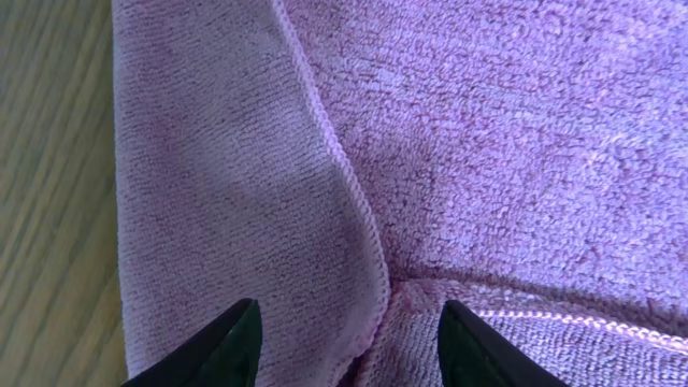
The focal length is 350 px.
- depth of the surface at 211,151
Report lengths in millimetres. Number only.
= 117
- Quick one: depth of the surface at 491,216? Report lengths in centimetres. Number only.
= 10.8
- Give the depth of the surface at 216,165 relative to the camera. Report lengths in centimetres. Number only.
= 11.6
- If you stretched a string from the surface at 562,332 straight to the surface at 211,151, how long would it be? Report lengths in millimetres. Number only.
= 120
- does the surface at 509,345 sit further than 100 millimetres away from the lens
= no
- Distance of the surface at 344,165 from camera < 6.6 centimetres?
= no
